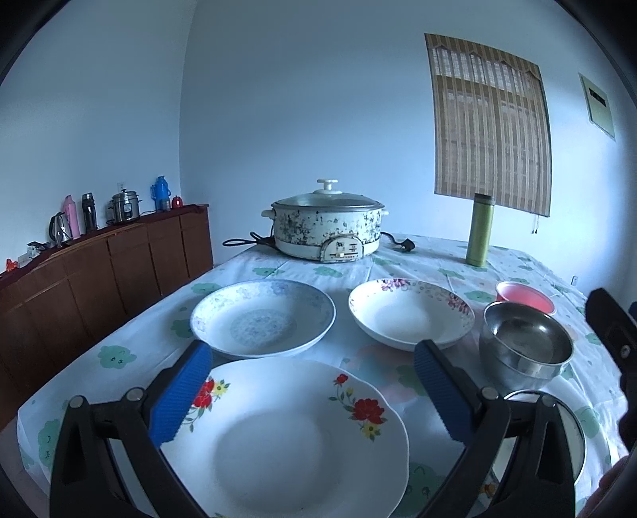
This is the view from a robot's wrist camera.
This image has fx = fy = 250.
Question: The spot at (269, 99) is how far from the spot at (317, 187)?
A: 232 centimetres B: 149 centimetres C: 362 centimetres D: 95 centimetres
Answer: D: 95 centimetres

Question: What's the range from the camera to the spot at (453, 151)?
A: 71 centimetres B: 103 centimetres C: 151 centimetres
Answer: C: 151 centimetres

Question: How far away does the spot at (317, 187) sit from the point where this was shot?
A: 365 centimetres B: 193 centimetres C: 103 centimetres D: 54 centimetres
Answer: B: 193 centimetres

